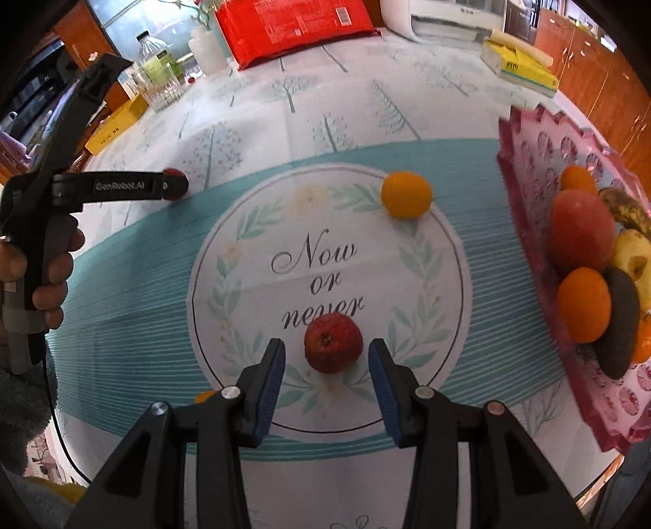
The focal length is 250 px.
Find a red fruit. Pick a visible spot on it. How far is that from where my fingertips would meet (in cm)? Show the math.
Where the fingertips would meet: at (328, 348), depth ≈ 12.9 cm
Red fruit: at (334, 343), depth ≈ 12.1 cm
Forward = object depth − fingertip depth = 12.1 − 12.9 = -0.8 cm
Right of the fingertips ≈ 0.3 cm
Down from the fingertips ≈ -0.5 cm
Distance = √(forward² + right² + down²) = √((-0.8)² + 0.3² + (-0.5)²) = 1.0 cm
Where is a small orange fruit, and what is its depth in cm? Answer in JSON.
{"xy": [405, 194], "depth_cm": 14.4}
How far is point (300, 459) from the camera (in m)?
0.123
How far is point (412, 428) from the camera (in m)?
0.064
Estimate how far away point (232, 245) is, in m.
0.179
